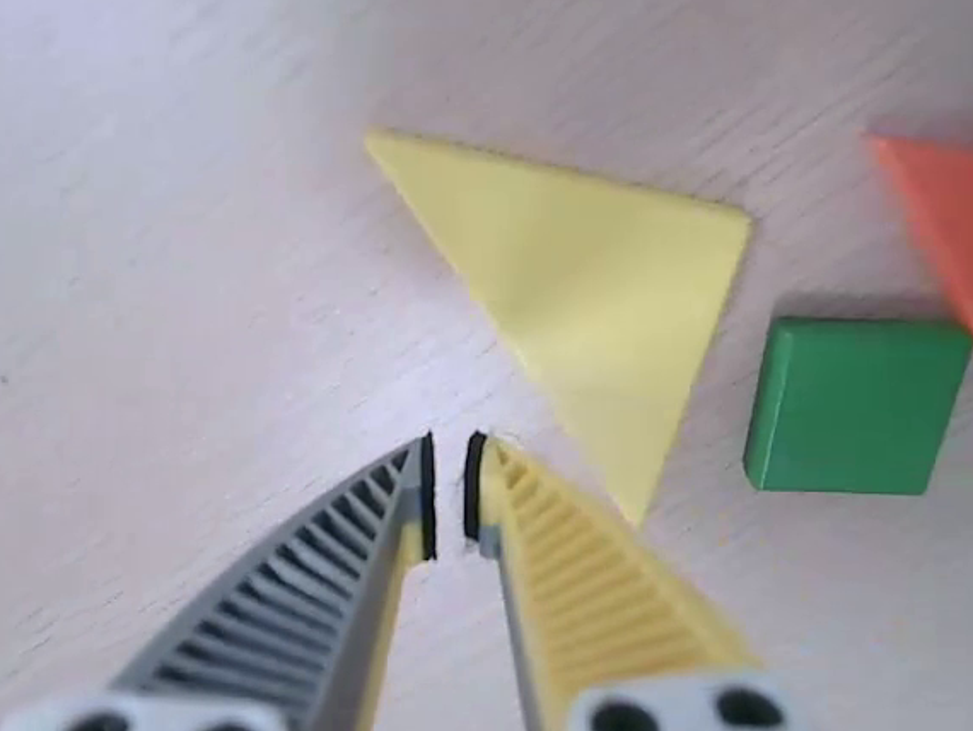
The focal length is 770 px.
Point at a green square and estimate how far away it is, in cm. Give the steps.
Location: (856, 398)
Opposite edges: (755, 401), (951, 409)
Size in pixels = √((951 - 755)² + (409 - 401)²) = 196 px
Physical size ≈ 3.5 cm
Depth = focal length · physical size / size in pixels = 770 · 3.5 / 196 = 13.8 cm
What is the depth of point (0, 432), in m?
0.16
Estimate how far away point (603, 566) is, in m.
0.10
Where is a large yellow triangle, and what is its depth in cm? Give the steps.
Location: (601, 277)
Opposite edges: (501, 331), (689, 198)
Size in pixels = √((689 - 501)² + (331 - 198)²) = 230 px
Physical size ≈ 4.1 cm
Depth = focal length · physical size / size in pixels = 770 · 4.1 / 230 = 13.7 cm
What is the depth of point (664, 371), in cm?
15.0
